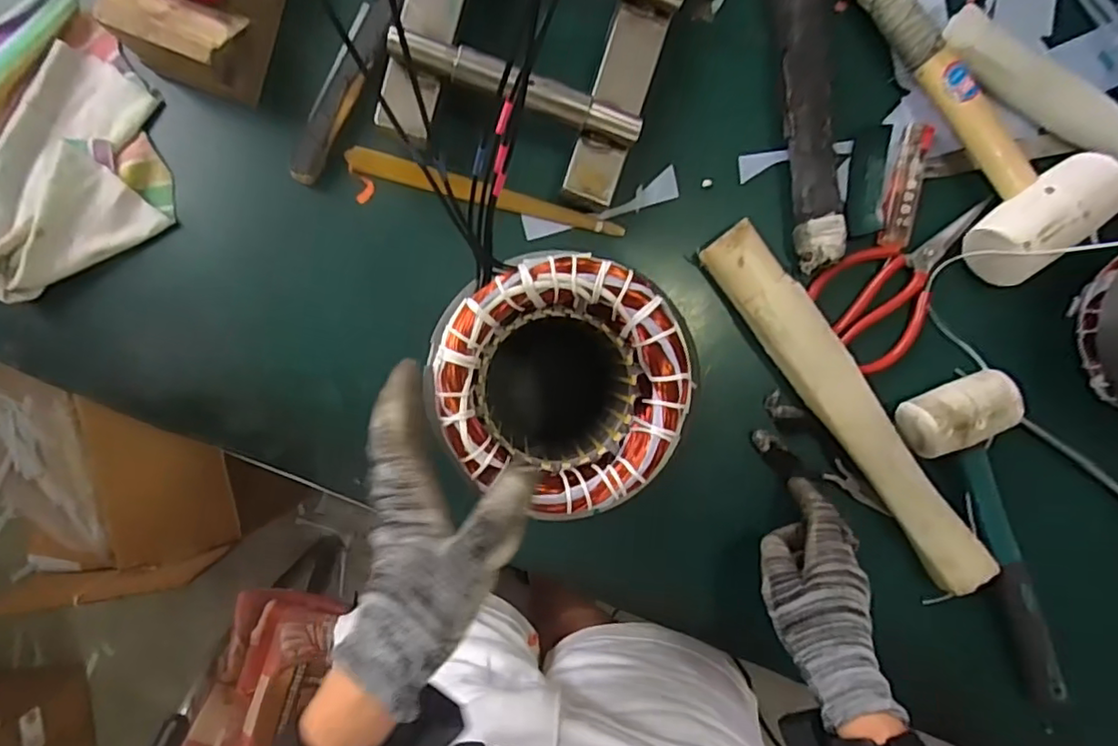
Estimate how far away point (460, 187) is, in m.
0.460
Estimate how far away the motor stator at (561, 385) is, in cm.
39.0
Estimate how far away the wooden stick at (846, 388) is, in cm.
47.1
